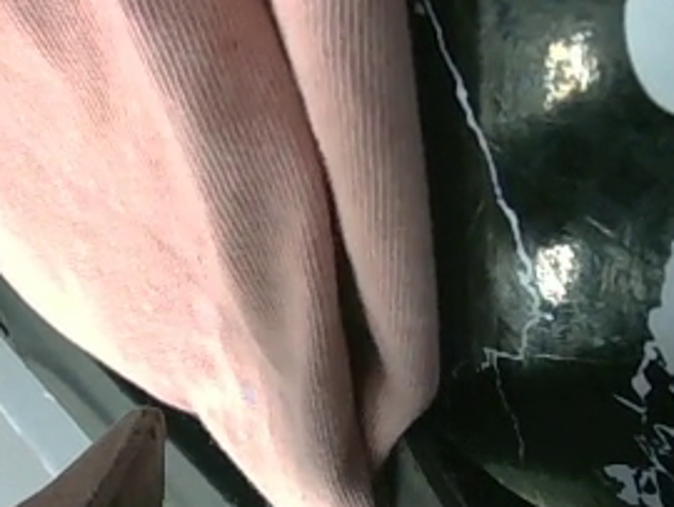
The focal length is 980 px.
[request] From this vantage point, how far off is pixel (652,435)? Tell me briefly.
[reply] Depth: 10.1 cm.
[request] Please report the distance between the lens and pixel (532,410). Answer in a sentence.
[reply] The depth is 11.8 cm.
[request] How far into the scene is pixel (18,46), counting from the camera? Tell me briefly.
[reply] Around 12.2 cm.
[request] What's the distance to pixel (98,118) from the camera position? Tell me briefly.
[reply] Approximately 12.8 cm.
[request] I need the depth offset of pixel (106,168) relative to pixel (520,143), please. Answer in a sentence.
[reply] Depth difference is 4.4 cm.
